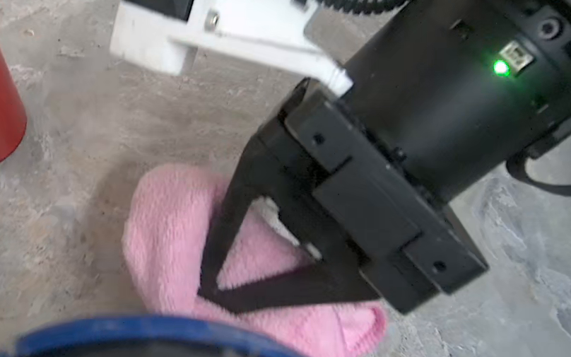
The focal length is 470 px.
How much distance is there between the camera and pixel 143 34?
16.9 cm

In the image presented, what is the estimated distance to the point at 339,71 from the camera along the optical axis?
17.0 cm

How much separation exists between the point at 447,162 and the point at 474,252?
25mm

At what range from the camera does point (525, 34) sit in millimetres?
157

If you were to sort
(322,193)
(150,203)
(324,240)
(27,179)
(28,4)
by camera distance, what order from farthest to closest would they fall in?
(28,4), (27,179), (150,203), (324,240), (322,193)

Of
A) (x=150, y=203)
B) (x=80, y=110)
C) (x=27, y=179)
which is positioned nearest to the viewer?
(x=150, y=203)

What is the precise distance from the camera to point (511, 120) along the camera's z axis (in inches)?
6.47

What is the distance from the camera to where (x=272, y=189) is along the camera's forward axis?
17.5 cm

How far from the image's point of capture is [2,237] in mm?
257

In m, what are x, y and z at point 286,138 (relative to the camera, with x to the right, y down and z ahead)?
(-0.001, -0.013, 0.166)

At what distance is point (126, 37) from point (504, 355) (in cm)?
25.1

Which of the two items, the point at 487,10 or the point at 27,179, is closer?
the point at 487,10

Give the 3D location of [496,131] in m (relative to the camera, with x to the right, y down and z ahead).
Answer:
(0.059, -0.014, 0.166)

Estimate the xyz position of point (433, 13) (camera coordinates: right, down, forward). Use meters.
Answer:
(0.044, -0.050, 0.167)

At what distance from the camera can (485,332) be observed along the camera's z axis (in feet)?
1.000

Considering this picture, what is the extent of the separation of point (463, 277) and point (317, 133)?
0.183 feet

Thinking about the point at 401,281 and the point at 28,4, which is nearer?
the point at 401,281

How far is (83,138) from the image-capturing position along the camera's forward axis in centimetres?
29.4

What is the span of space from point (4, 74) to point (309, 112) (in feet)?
0.632

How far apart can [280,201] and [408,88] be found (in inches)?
2.12

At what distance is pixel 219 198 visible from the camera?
0.676 feet

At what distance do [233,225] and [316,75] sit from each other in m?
0.062

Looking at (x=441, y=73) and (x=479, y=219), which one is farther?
(x=479, y=219)
